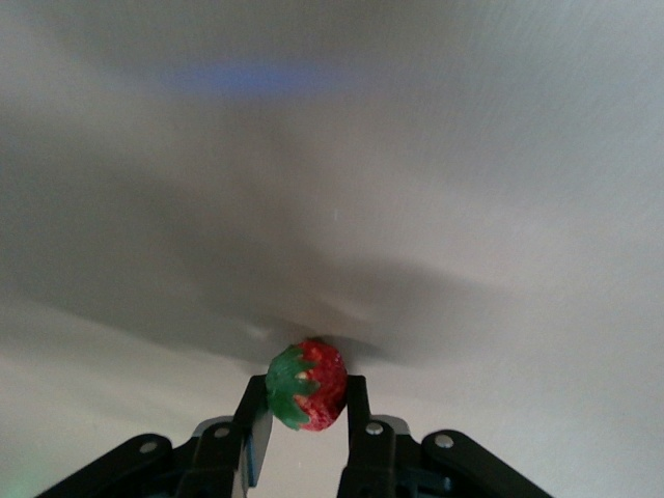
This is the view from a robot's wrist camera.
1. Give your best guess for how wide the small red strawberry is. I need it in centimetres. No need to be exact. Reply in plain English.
In reality, the small red strawberry is 3 cm wide.
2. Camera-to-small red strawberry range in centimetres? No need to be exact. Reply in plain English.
The range from the camera to the small red strawberry is 15 cm.
